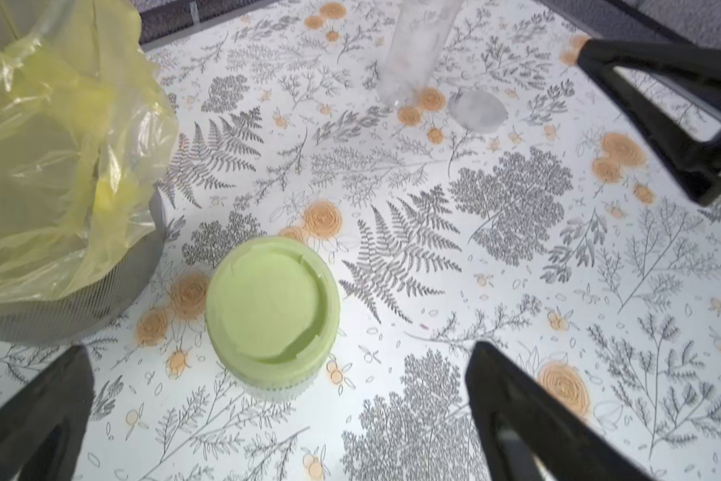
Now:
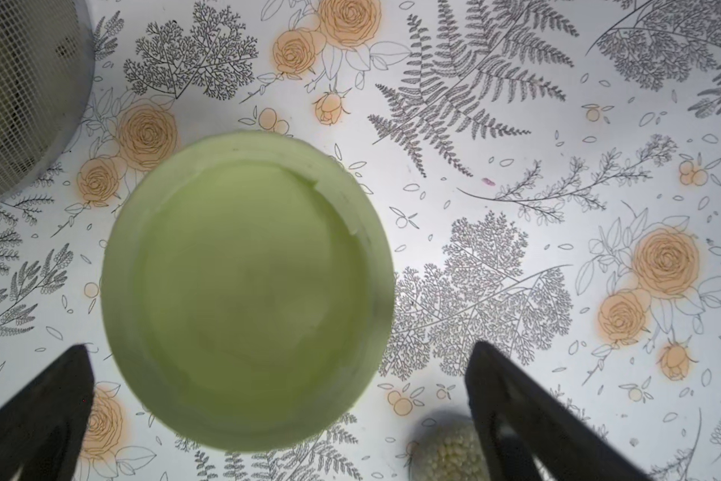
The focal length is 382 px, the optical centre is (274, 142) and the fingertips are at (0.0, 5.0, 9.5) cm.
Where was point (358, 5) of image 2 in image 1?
[328, 214]
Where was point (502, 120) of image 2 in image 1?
[425, 284]
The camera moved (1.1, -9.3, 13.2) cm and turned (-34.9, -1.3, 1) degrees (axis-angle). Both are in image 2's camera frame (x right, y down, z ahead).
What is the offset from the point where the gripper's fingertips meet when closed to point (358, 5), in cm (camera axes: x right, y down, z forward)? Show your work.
Match in image 1: (328, 214)
Lens distortion: small, but non-square pixels can throw off triangulation
Depth by eye: about 24.1 cm
Right of the camera: about 5.3 cm
Down from the camera: about -8.1 cm
From the fingertips = (right, down, depth) - fingertips = (5.3, -8.1, 24.1) - (0.0, 5.0, 9.5) = (5.3, -13.1, 14.6) cm
Between the fingers? no
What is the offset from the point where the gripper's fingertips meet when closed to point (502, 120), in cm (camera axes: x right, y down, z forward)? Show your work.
Match in image 1: (425, 284)
Lens distortion: small, but non-square pixels can throw off triangulation
Depth by eye: about 23.6 cm
Right of the camera = (x - centre x) * depth / focal length = (502 - 274) * 23.6 / 382 = 14.1 cm
Down from the camera = (y - centre y) * depth / focal length = (120 - 142) * 23.6 / 382 = -1.4 cm
From the fingertips = (right, down, depth) - fingertips = (14.1, -1.4, 23.6) - (0.0, 5.0, 9.5) = (14.1, -6.4, 14.1) cm
Between the fingers? no
